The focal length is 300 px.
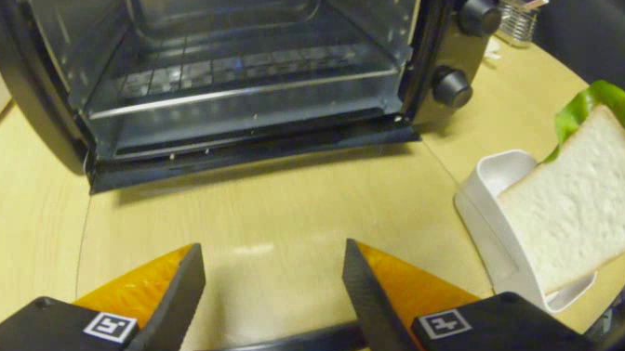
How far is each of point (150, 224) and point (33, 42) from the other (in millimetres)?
160

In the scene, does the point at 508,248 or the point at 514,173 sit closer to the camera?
the point at 508,248

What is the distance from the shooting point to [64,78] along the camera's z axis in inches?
5.11

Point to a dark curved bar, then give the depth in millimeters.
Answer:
(284, 348), 144 millimeters

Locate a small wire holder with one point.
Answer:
(518, 18)

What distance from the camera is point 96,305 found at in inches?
3.07

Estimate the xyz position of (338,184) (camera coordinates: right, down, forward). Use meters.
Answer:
(0.019, 0.008, 0.231)

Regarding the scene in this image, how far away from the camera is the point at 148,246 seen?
0.184m

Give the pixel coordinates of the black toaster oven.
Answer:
[236, 54]

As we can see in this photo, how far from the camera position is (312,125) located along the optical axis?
0.719 ft

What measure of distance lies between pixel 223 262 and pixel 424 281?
4.91 inches

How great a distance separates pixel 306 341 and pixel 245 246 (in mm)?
82

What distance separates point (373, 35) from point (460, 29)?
8.0 centimetres

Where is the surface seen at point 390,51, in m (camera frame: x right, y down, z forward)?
(0.063, -0.108, 0.213)

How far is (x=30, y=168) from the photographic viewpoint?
20.6 cm

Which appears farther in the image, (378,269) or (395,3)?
(395,3)

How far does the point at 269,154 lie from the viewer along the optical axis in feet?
0.696

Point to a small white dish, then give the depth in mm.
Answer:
(487, 194), 179 mm

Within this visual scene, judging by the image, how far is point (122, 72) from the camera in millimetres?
218

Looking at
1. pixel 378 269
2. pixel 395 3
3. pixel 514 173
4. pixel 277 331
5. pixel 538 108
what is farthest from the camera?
pixel 538 108

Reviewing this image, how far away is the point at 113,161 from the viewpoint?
0.607 ft
